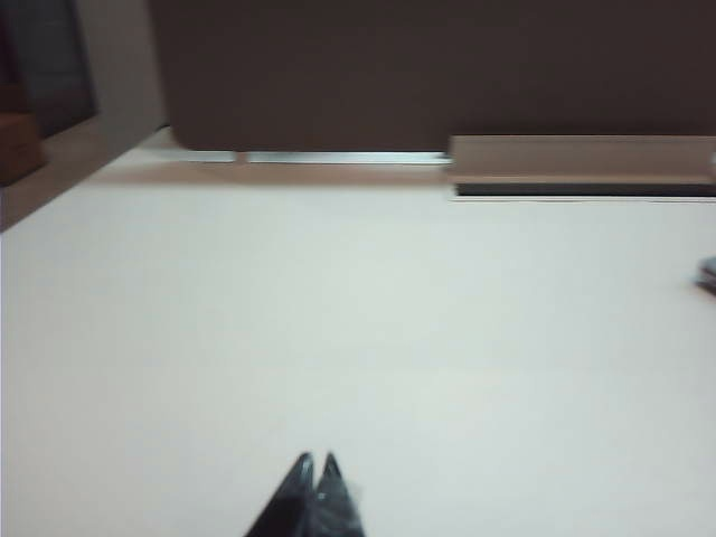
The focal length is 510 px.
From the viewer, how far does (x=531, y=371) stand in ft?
1.162

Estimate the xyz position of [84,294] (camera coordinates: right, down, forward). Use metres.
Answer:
(-0.251, 0.022, 0.452)

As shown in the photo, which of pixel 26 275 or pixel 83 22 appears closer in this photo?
pixel 26 275

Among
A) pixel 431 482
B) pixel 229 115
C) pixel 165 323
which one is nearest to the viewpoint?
pixel 431 482

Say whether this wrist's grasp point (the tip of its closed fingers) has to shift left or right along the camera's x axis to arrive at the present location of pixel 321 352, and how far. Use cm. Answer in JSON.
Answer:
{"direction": "left", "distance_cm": 2.5}

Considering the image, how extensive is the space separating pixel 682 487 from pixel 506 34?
1.909ft

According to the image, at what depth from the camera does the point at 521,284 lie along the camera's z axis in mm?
460

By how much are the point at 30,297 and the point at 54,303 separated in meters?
0.029

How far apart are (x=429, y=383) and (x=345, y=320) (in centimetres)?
9.7

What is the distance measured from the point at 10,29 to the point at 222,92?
2.912m

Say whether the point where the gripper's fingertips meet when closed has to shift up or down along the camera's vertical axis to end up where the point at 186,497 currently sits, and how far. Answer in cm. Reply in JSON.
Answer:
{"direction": "down", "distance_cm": 8.2}

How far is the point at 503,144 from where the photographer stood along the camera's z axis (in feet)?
2.371

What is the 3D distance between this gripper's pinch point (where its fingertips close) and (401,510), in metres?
0.189

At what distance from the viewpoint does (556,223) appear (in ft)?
1.905

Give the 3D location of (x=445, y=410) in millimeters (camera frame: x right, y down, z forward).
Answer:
(50, 89, 323)

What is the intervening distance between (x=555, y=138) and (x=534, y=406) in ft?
1.649

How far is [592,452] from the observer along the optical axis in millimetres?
293

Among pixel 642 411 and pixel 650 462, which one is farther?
pixel 642 411

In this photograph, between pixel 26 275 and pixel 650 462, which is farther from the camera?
pixel 26 275

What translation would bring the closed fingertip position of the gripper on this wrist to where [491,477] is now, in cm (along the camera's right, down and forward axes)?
(7.7, 7.5, 18.3)

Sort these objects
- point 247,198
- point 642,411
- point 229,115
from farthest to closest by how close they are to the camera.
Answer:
1. point 229,115
2. point 247,198
3. point 642,411

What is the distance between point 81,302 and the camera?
1.452 feet

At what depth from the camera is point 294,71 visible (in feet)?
2.347

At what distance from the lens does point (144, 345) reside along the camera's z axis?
387mm

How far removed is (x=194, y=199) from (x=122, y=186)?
0.415 ft

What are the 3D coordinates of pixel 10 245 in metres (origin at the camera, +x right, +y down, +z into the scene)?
(-0.381, -0.026, 0.544)

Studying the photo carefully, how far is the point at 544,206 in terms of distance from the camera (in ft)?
2.056
